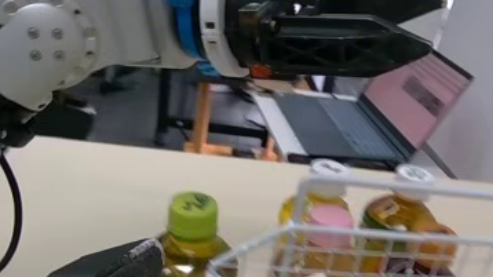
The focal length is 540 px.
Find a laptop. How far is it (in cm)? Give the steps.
Position in the image: (376, 130)
Endpoints: (299, 141), (459, 96)
Span in pixels = sqrt((459 - 299)**2 + (141 - 96)**2) = 166 px
True span ~ 33.3 cm
Depth = focal length * true span / span in pixels = 540 * 33.3 / 166 = 108.3 cm
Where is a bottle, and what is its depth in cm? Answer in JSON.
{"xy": [192, 243], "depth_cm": 31.8}
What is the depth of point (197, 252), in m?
0.32
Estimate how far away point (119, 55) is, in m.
0.29
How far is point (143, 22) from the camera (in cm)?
28.6
